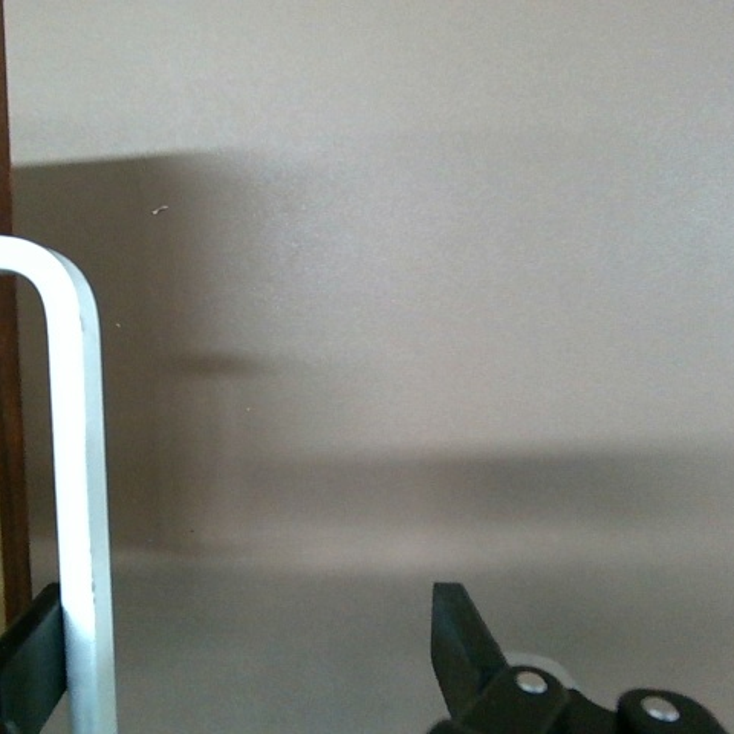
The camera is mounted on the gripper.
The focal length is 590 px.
Measured from the camera, the handle at [86, 461] is 13 cm away.
In my own camera frame, to point at the handle at [86, 461] I have to go up.
Compared with the fingertips, the handle at [86, 461] sits off to the side by 4 cm left.
